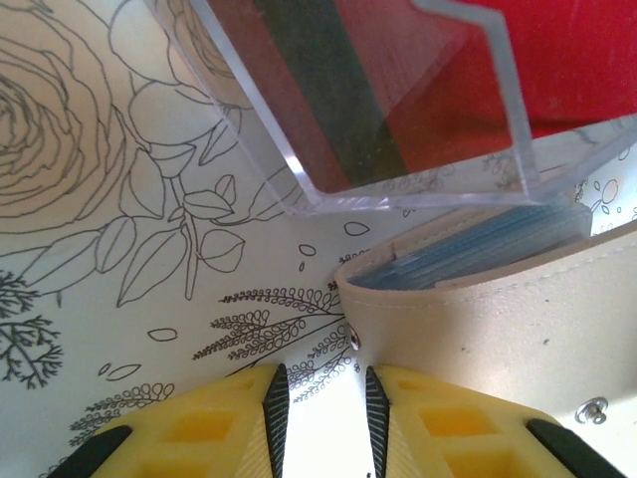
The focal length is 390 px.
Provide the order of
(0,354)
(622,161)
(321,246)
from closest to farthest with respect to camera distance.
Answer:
(0,354)
(321,246)
(622,161)

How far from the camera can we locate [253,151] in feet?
0.250

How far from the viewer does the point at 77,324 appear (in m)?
0.070

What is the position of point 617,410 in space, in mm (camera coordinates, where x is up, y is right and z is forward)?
(-44, 76, 99)

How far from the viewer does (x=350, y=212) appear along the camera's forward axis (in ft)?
0.296

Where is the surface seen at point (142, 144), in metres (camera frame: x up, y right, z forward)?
(0.016, -0.031, 0.067)

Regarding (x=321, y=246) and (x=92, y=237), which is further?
(x=321, y=246)

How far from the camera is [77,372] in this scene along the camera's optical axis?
0.237 feet

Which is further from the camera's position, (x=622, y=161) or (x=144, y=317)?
(x=622, y=161)

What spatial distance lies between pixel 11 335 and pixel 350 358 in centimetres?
7.3

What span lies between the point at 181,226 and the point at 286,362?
42 mm

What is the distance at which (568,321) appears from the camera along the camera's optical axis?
81 mm

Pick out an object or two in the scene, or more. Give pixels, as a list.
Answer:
- red credit cards (398, 100)
- clear box (300, 169)

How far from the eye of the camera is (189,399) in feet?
0.237

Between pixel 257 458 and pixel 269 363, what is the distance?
0.027 m

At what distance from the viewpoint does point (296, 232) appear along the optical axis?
0.085 m

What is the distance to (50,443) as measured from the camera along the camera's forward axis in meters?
0.073
